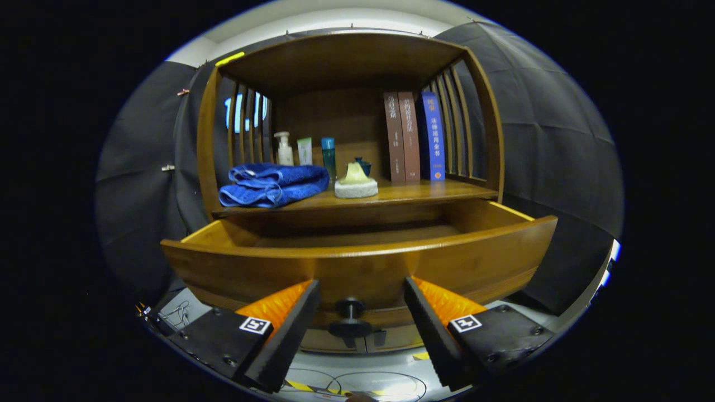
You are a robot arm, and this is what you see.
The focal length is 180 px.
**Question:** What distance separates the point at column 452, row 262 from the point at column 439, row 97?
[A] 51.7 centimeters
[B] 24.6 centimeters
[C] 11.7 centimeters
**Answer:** A

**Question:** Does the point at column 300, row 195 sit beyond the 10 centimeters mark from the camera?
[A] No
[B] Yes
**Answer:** B

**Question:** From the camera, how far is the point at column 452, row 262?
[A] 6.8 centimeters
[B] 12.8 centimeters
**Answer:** B

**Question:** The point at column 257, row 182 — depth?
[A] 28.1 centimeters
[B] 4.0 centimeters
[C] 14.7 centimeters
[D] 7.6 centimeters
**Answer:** A

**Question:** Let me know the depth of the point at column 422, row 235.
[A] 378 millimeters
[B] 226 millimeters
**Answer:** A

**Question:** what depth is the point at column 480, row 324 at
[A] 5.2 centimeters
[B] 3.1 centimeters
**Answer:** A

